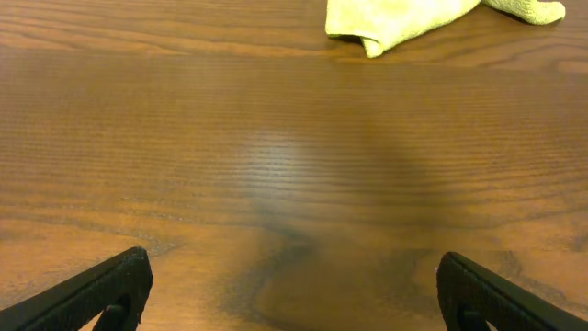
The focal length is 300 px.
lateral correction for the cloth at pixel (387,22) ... Right.
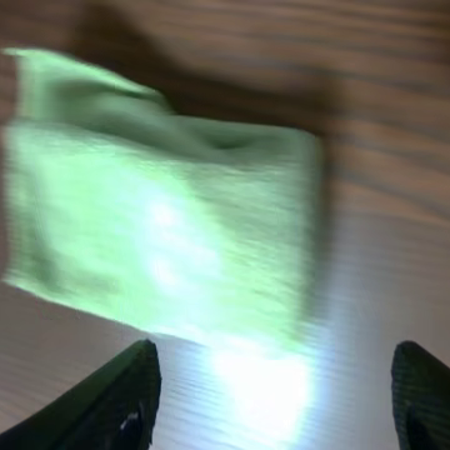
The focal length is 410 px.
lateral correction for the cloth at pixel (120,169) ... Left.
